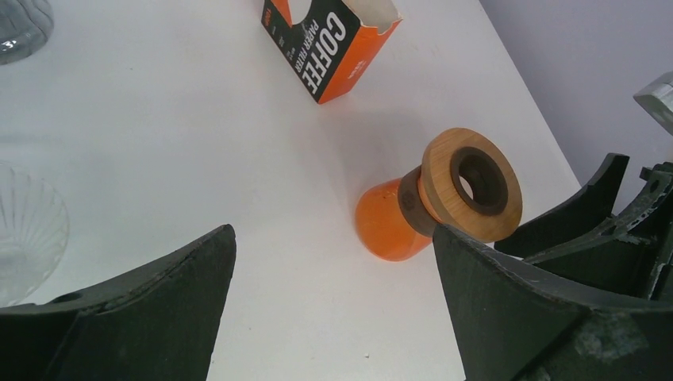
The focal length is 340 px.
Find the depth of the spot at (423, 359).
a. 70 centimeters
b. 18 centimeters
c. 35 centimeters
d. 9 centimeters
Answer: c. 35 centimeters
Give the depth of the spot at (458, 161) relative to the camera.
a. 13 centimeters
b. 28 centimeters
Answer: b. 28 centimeters
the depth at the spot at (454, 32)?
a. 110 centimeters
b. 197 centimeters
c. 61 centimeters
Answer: c. 61 centimeters
